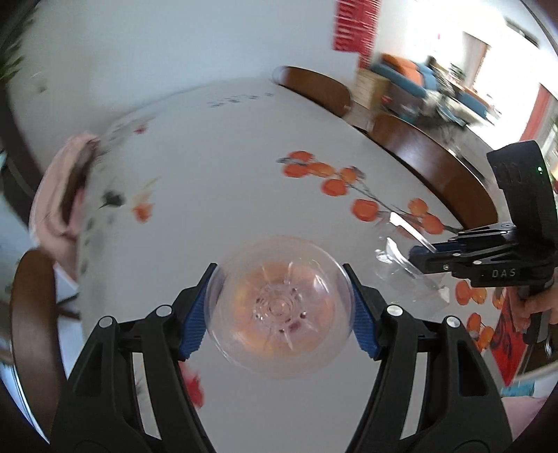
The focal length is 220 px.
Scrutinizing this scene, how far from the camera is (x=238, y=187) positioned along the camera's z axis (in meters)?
0.394

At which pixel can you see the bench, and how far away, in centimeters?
(215,167), 42.8 centimeters

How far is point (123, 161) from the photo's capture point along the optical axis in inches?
17.66

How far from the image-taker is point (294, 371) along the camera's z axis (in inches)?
3.90

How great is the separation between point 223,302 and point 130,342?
5.6 centimetres

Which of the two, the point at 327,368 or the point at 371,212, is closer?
the point at 327,368

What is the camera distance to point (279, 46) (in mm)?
788

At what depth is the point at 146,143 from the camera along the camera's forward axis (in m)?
0.494

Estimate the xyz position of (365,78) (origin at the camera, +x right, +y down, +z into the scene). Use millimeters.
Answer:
(1068, -1751, 2089)

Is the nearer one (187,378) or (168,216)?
(187,378)

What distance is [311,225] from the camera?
0.348 metres

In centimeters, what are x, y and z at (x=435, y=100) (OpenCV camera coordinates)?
(202.8, -155.2, 191.1)

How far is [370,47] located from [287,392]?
10.752 ft

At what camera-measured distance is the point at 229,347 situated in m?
0.101

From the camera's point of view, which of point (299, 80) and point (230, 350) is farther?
point (299, 80)

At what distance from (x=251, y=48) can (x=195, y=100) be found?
390 millimetres

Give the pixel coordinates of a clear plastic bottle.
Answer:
[279,308]

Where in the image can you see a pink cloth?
[55, 195]

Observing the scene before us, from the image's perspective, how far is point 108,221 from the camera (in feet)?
1.089

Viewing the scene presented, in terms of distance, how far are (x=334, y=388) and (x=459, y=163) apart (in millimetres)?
540
